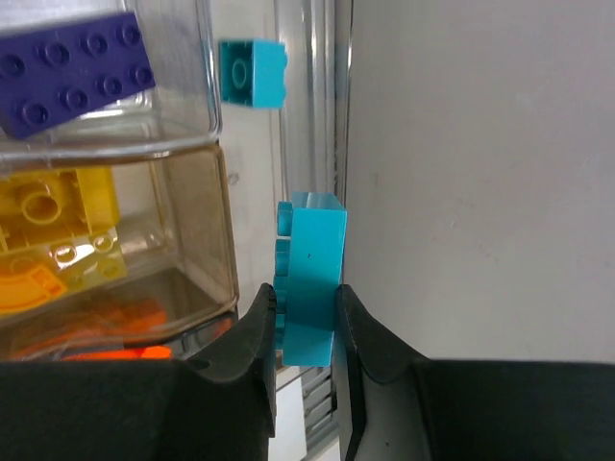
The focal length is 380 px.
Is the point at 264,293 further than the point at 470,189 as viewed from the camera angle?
No

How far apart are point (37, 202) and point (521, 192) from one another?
25.6 cm

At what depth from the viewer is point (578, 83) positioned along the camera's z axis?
194 millimetres

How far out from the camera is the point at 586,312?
23.1 cm

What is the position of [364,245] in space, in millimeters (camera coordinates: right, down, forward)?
(50, 12, 364)

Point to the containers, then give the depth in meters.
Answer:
(223,241), 0.169 meters

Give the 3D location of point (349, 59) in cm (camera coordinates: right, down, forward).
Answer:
(2.9, -13.6, 29.4)

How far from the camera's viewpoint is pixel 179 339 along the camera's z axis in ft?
0.55

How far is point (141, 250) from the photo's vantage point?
204 mm

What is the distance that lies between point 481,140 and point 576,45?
6.9 cm

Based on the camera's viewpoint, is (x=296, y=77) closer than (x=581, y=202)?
No

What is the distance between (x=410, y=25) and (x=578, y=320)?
221 mm

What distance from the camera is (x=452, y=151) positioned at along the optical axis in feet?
0.86

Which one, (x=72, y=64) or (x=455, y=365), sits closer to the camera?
(x=455, y=365)

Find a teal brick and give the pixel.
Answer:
(316,257)

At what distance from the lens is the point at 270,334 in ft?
0.33

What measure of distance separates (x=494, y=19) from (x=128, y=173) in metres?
0.22

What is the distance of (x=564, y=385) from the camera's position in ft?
0.11

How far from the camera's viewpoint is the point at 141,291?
0.652ft
